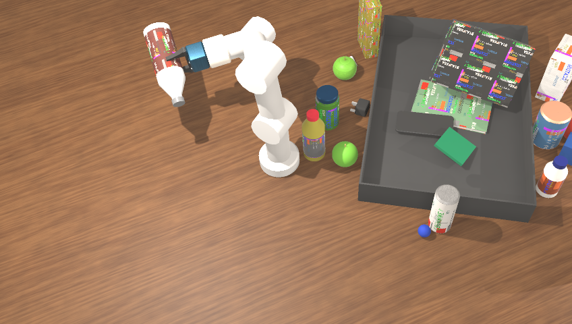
- How far away does the can at (551,124) sit from the point where this was shot in meters? Round it. Digits only.
= 1.5
- From this vantage point, how far off is the box at (557,72) in meters? Round it. Digits only.
= 1.5
- Estimate how far from the lens the phone at (423,123) is. Use meters. Round it. Digits only.
= 1.6
- Give me the range from the camera to the spot at (504,5). Use meters. Round it. Digits only.
= 1.9
- Can you tell how far the tile at (454,146) is from the camera in meters? Round it. Digits only.
= 1.5
- Tell me how far it is between the phone at (423,123) and the box at (557,72). Use meters. Round it. Digits only.
= 0.4
- Camera distance of the spot at (483,208) in meters? Round it. Digits only.
= 1.4
